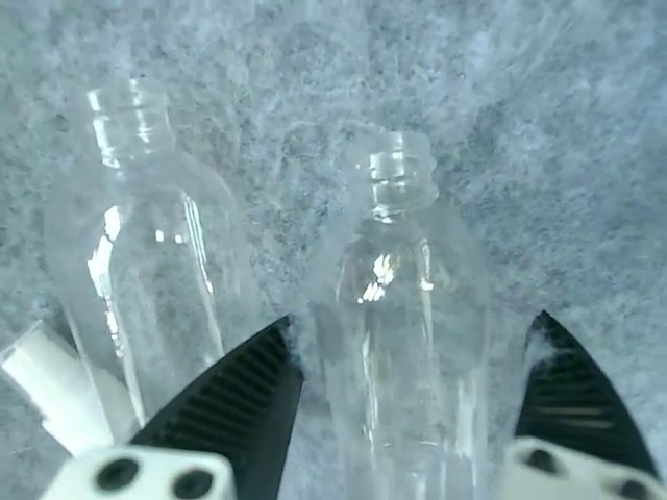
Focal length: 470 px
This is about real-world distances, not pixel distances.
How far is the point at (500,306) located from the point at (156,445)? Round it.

~0.10 meters

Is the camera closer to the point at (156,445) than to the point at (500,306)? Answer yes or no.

yes

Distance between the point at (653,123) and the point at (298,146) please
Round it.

~0.08 meters

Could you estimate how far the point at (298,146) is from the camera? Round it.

~0.11 meters

